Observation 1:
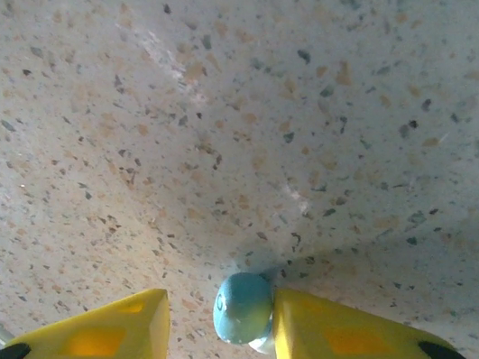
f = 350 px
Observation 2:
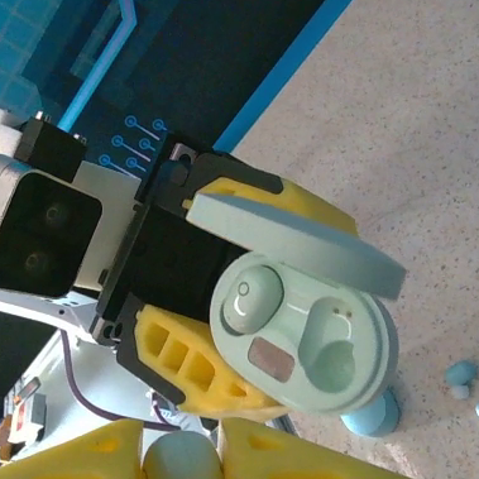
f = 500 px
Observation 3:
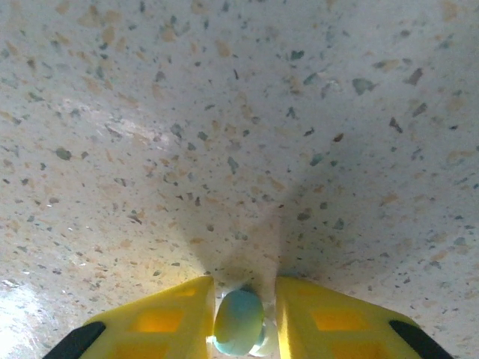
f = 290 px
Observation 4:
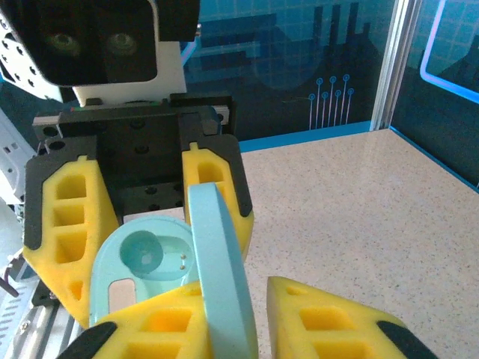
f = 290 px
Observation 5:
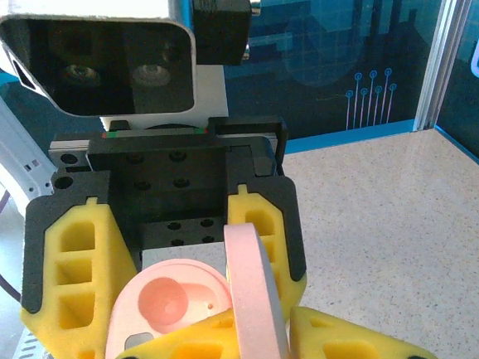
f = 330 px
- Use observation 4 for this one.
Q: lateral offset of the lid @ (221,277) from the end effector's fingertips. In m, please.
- left by 0.006m
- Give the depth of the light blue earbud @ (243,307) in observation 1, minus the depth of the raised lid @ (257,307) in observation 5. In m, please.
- 0.020m
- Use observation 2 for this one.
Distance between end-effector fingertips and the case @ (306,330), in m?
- around 0.058m
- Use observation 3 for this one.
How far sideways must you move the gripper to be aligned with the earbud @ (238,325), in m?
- left by 0.002m
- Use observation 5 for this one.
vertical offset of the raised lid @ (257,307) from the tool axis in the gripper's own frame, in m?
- up by 0.022m
